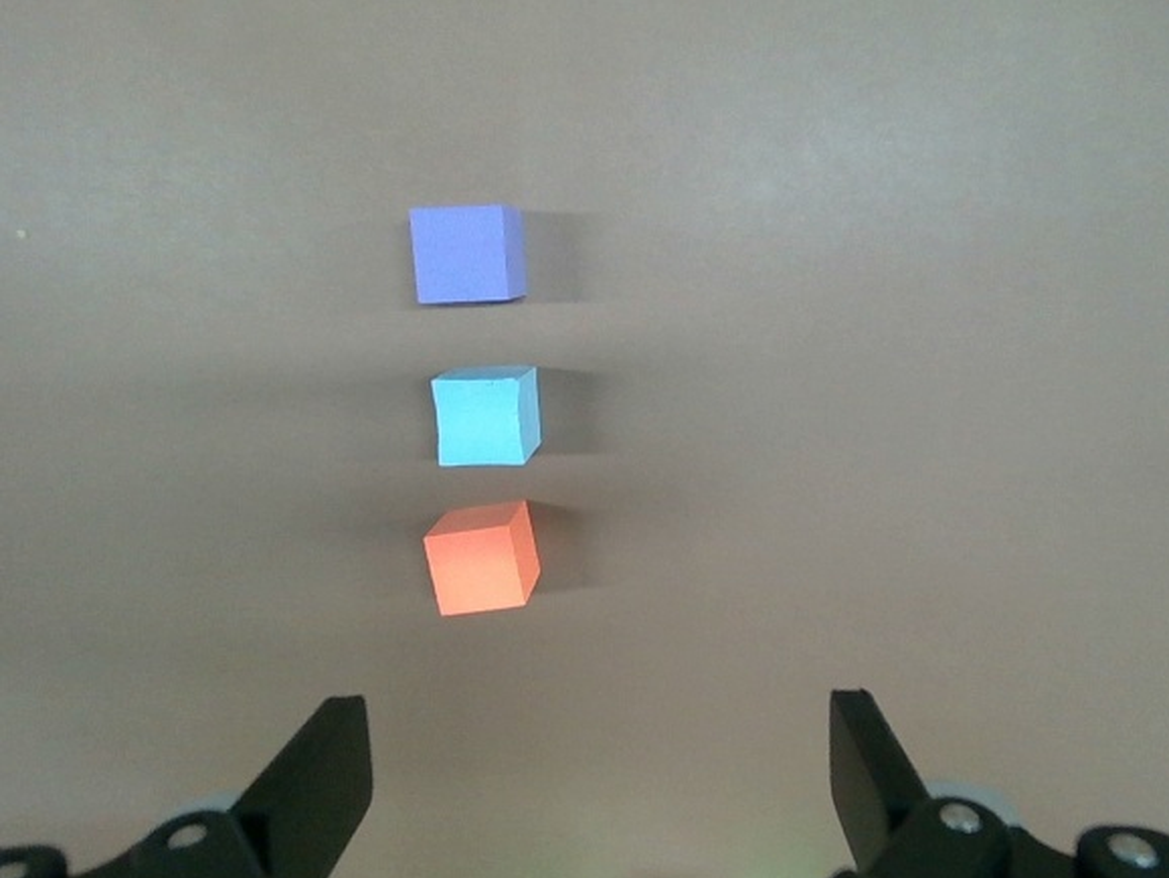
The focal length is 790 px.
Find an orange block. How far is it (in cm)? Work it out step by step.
Position in the image: (482, 559)
Edges: (475, 509), (489, 609)
Size in pixels = √((489 - 475)² + (609 - 509)²) = 101 px
Physical size ≈ 7.3 cm
Distance = focal length · physical size / size in pixels = 790 · 7.3 / 101 = 57.1 cm
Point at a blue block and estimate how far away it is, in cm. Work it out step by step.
Position in the image: (470, 249)
Edges: (414, 256), (523, 252)
Size in pixels = √((523 - 414)² + (256 - 252)²) = 109 px
Physical size ≈ 7.0 cm
Distance = focal length · physical size / size in pixels = 790 · 7.0 / 109 = 50.7 cm
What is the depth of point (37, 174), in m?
0.56
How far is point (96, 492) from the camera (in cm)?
61.1
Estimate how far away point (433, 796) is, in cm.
66.2
